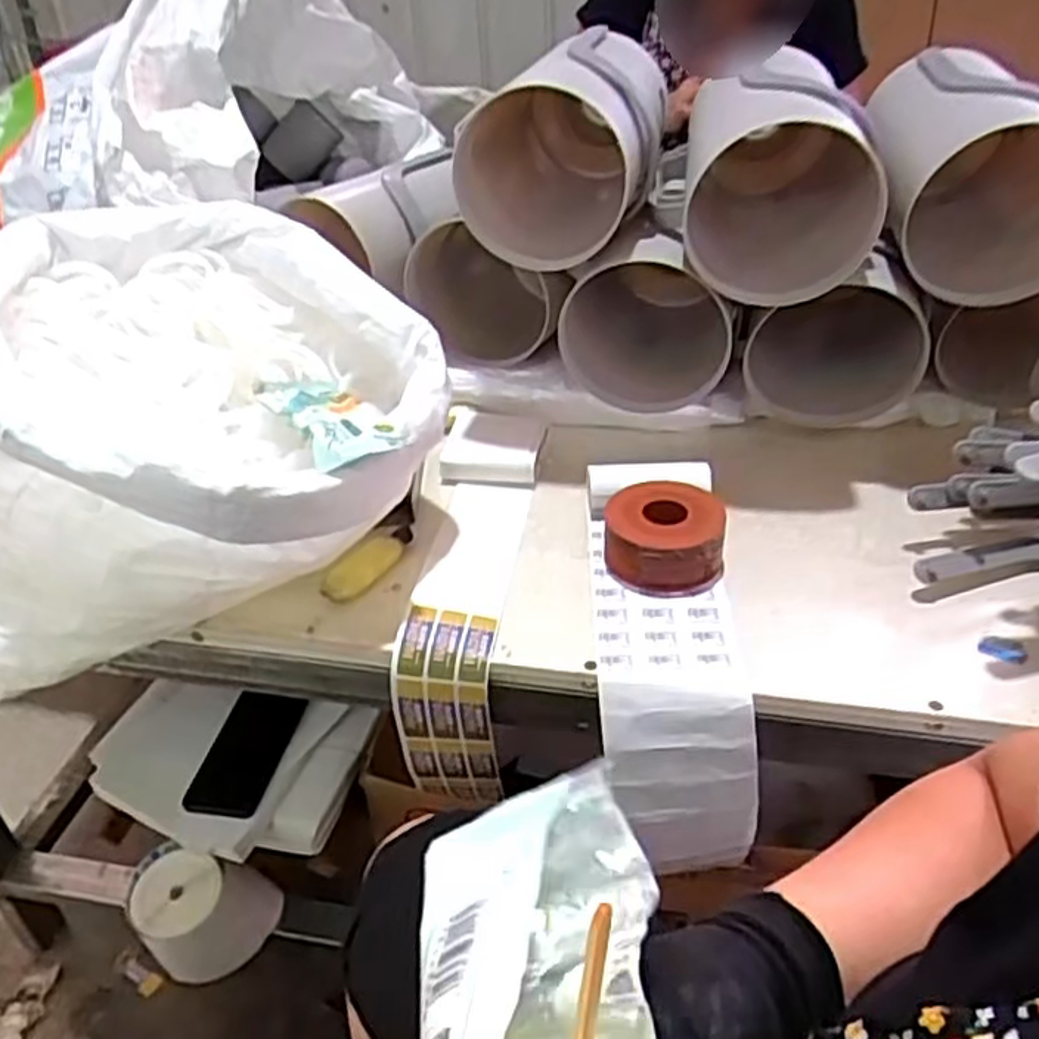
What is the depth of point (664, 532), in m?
0.745
